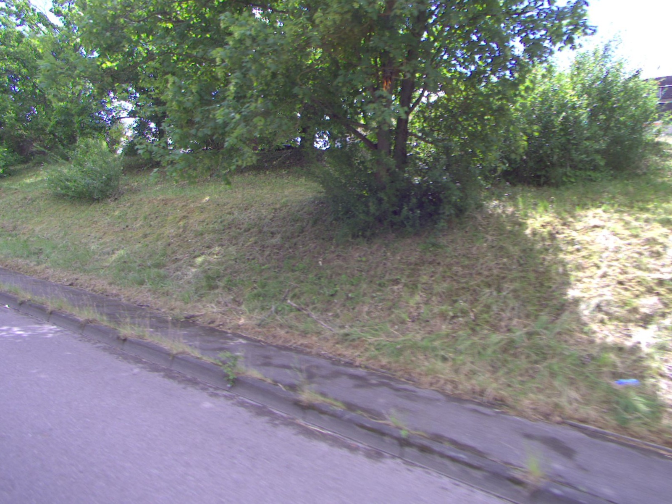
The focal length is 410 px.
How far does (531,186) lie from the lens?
10.4 meters

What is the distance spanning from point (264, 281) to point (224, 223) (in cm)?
373

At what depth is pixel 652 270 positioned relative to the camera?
590 cm

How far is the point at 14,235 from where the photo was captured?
46.0 feet

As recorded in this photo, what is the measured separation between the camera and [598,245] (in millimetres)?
6681

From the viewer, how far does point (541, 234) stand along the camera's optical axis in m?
7.31

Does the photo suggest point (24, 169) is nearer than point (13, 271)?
No

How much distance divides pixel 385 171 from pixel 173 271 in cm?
515

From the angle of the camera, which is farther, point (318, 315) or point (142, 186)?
point (142, 186)

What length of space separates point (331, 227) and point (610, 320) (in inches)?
232

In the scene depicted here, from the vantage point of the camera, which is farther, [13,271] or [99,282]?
[13,271]

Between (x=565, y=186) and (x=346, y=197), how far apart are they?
5629mm

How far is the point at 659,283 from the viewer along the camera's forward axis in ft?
18.3

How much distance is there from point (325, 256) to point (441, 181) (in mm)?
2697

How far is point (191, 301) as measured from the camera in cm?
776

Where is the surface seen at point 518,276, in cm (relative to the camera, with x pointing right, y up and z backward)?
(292, -38, -648)

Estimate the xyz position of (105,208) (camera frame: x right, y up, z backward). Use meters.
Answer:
(-7.78, 1.41, -14.46)

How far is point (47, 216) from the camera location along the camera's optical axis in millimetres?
15124

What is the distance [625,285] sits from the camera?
572 cm

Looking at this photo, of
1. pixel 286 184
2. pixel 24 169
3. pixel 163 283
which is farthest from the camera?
pixel 24 169

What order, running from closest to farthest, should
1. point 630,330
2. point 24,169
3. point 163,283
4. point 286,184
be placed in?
point 630,330 → point 163,283 → point 286,184 → point 24,169

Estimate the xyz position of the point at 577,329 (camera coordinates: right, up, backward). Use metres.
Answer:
(3.20, -0.99, -5.31)

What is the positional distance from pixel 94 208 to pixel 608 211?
15228 mm
